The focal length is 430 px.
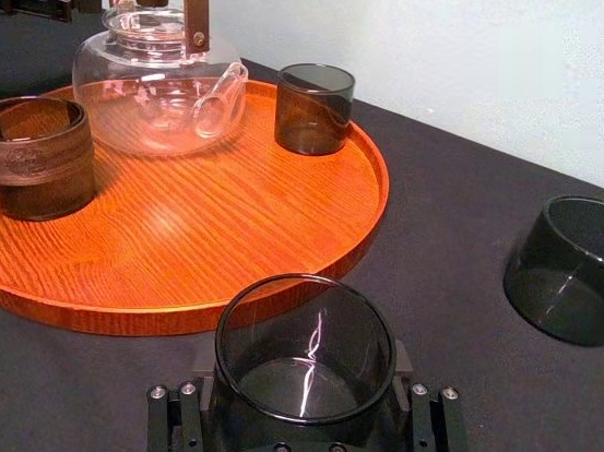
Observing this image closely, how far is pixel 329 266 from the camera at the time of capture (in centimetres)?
24.6

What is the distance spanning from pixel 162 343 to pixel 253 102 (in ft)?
1.02

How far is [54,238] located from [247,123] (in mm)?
213

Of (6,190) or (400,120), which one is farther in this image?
(400,120)

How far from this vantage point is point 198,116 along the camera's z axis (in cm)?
32.3

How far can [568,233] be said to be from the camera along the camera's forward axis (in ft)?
0.88

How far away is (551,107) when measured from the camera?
0.40 metres

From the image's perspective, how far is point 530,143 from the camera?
0.42 metres

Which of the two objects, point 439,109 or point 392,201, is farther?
point 439,109

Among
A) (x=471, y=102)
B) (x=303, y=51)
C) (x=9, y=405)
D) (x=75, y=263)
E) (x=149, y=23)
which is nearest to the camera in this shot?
(x=9, y=405)

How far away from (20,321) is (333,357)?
6.35 inches

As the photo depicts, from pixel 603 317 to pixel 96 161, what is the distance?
13.83 inches

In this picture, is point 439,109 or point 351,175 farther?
point 439,109

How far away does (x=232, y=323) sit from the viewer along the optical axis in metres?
0.18

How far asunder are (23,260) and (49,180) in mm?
50

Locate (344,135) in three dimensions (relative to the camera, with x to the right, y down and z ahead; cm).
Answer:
(3.7, -8.0, 38.2)

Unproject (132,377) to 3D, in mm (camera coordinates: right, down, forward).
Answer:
(-79, 71, 197)

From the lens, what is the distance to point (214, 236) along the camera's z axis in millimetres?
277

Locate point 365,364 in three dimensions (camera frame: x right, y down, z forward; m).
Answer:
(0.027, 0.059, 0.184)

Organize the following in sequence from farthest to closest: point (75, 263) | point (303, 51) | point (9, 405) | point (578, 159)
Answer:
point (303, 51)
point (578, 159)
point (75, 263)
point (9, 405)

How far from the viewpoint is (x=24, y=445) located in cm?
16.9

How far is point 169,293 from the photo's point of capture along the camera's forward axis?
0.23m

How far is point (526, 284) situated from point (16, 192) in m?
0.30
